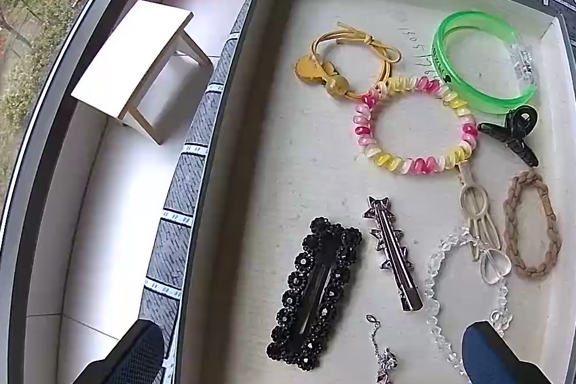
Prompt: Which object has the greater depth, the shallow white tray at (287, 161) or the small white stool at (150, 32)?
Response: small white stool

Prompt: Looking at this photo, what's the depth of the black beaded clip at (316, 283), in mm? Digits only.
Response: 189

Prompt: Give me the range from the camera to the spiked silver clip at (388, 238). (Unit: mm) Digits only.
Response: 190

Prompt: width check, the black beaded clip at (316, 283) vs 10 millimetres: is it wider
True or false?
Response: true

